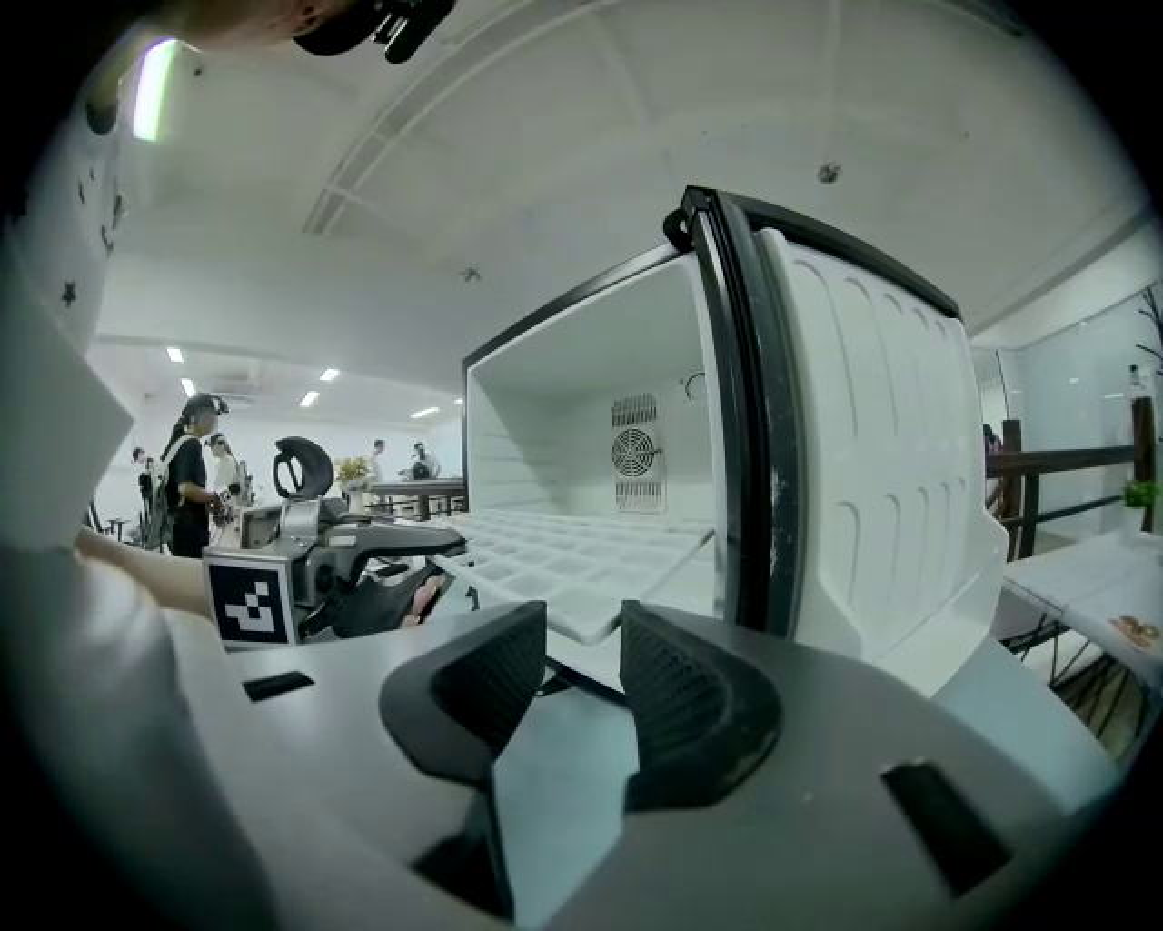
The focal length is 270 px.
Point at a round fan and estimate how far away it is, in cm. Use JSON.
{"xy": [631, 453], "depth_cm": 45.8}
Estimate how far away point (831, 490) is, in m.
0.130
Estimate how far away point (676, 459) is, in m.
0.409
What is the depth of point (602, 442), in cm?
49.6
